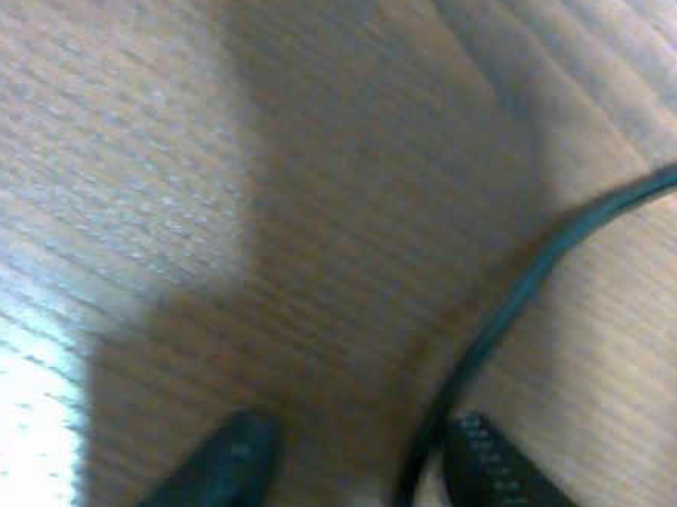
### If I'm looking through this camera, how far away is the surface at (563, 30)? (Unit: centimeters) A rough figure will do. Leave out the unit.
12

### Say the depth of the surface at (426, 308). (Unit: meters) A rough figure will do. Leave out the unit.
0.11

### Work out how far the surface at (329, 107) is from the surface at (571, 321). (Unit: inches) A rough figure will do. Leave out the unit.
3

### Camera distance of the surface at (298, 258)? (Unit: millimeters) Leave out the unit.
101

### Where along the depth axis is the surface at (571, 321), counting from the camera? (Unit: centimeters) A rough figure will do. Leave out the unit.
11

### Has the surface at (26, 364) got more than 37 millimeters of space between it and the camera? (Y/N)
Y

